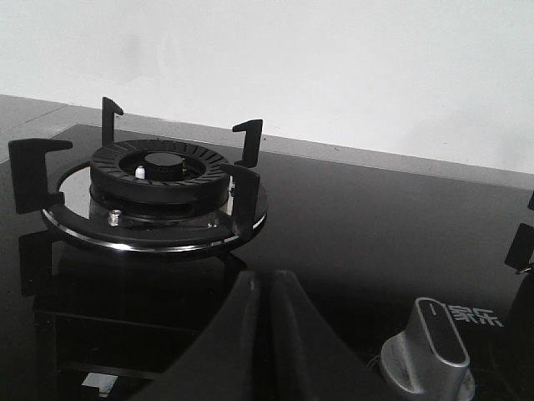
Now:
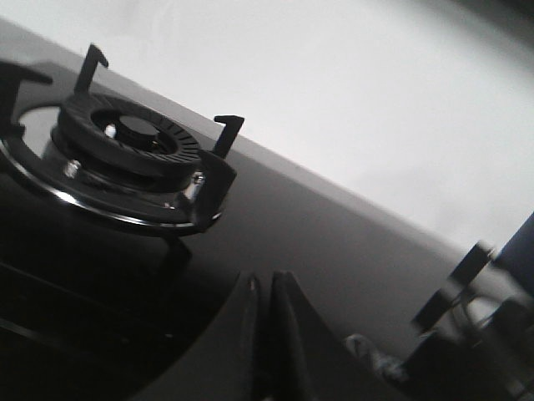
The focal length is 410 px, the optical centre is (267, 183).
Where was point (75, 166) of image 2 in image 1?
[116, 215]
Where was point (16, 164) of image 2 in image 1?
[66, 230]
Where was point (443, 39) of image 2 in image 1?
out of view
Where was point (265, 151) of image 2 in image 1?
[299, 142]
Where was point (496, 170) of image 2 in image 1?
out of view
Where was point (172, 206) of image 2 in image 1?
[214, 225]
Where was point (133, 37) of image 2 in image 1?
[144, 77]
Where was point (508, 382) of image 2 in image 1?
out of view
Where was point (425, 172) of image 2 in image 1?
[470, 109]
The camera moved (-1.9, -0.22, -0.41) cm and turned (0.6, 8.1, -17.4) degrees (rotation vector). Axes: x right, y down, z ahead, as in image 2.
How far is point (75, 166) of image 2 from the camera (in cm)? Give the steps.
In image 1: (116, 215)
Lens distortion: small
With the camera's turn undone = (116, 215) rotated by (-0.6, -8.1, 17.4) degrees = (43, 163)
Disparity in x = 43 - 75 = -32 px
Pixels from centre = 43 - 267 = -224 px
Depth = (focal length * move right - pixels from centre * move ahead) / disparity = (410 * (-1.9) - (-224) * (-0.41)) / (-32) = (-779 - 91.84) / (-32) = -870.84 / (-32) = 27.2 cm
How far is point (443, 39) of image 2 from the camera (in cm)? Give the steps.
In image 1: out of view, so can't triangulate
Depth by eye ≈ 54.6 cm
